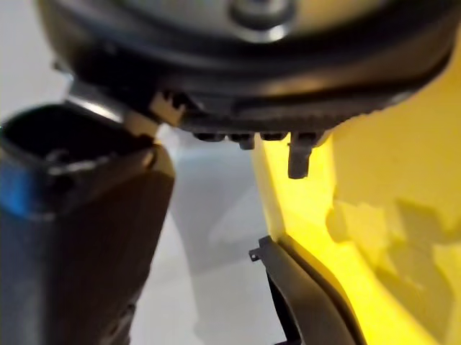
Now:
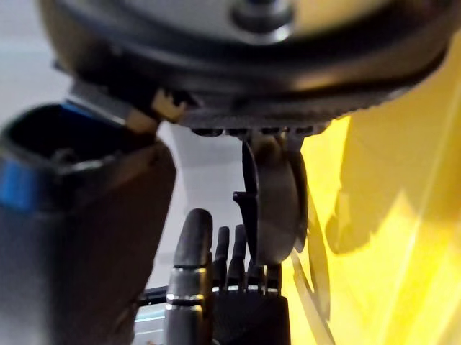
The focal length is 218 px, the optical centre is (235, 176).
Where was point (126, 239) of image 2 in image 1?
on the gripper
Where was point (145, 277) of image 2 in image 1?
on the gripper
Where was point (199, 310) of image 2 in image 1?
out of view
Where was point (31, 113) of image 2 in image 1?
on the gripper
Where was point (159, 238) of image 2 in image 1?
on the gripper
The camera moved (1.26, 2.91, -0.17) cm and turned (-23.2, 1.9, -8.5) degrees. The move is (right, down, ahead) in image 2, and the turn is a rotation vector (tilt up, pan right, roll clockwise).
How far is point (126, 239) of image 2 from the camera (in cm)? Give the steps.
Match in image 1: it moves with the camera, so can't triangulate
Estimated depth ≈ 5.6 cm
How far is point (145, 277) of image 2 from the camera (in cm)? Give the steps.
Match in image 1: it moves with the camera, so can't triangulate
Estimated depth ≈ 6.8 cm
